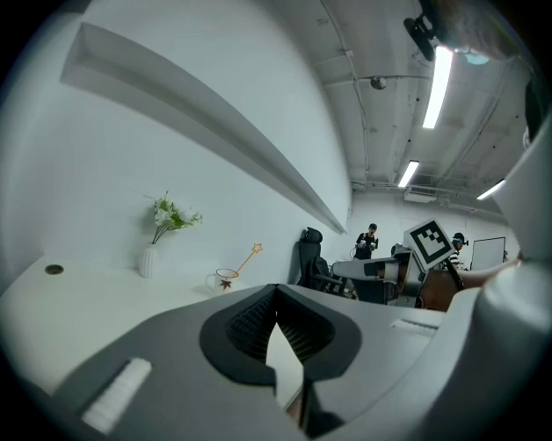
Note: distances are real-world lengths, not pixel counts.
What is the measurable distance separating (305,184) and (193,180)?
0.868 meters

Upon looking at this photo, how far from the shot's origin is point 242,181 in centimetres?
73.4

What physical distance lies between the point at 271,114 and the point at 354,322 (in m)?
0.857

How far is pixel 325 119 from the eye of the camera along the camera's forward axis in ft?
4.638

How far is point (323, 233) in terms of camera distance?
222.6 cm

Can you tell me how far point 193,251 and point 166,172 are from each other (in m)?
0.362

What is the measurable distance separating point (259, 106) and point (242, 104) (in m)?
0.125

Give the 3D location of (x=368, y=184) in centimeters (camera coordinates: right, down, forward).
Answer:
(290.2, -113.4, 358.8)

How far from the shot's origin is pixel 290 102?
752 millimetres

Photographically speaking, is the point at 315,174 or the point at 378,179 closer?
the point at 315,174

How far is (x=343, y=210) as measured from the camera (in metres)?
2.755

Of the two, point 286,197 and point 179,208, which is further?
point 286,197

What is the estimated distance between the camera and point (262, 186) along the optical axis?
0.878 m

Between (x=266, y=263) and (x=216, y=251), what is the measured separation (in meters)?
0.463

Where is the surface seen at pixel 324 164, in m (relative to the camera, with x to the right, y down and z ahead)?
(0.569, -0.650, 1.426)

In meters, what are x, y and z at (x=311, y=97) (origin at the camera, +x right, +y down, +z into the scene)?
(0.370, -1.270, 1.041)

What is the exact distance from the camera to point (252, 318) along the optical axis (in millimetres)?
75

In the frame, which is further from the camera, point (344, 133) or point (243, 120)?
point (344, 133)

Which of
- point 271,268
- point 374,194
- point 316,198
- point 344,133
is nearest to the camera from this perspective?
point 271,268

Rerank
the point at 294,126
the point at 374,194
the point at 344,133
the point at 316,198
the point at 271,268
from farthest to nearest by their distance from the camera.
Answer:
the point at 374,194 → the point at 344,133 → the point at 316,198 → the point at 271,268 → the point at 294,126

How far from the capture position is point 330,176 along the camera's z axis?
163.5 centimetres

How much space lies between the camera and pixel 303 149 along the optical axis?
966 mm

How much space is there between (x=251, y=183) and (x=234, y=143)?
0.254 metres
